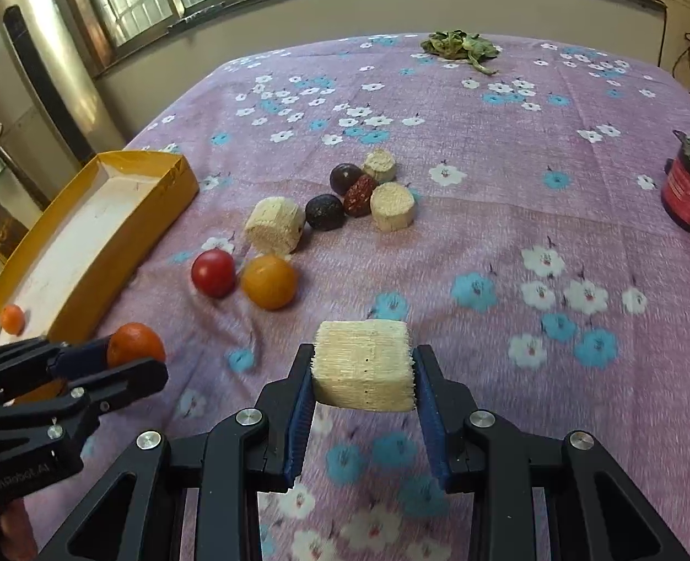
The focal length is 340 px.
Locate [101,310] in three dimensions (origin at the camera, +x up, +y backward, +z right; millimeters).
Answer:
(-27, -231, -205)

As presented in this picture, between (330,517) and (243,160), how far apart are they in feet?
1.017

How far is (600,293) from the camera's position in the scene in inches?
6.07

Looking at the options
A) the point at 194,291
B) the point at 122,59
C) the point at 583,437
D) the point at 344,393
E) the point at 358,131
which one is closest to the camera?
the point at 583,437

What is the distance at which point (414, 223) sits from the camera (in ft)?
0.701

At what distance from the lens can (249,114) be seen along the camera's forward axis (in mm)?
384

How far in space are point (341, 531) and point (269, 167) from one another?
0.282m

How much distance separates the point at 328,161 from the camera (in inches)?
10.87

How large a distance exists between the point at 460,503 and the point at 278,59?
615 mm

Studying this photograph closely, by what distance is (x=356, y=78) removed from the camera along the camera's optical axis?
38.6cm

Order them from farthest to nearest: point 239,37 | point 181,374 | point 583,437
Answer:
point 239,37
point 181,374
point 583,437

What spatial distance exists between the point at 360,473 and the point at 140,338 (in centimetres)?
12.2

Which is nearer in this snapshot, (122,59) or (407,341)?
(407,341)

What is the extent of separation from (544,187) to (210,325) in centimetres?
25.0

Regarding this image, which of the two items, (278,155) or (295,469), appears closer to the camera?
(295,469)

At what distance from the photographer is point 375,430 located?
0.147 meters

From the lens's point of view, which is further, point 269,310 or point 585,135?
point 585,135

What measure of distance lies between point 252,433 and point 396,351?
0.051 m

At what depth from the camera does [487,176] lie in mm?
226

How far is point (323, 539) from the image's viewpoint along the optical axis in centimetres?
12.0

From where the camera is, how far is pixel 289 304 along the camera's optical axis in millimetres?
198

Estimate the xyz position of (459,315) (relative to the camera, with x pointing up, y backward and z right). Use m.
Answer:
(-0.019, -0.171, 0.060)

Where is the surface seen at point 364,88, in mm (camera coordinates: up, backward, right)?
(228, -357, 21)
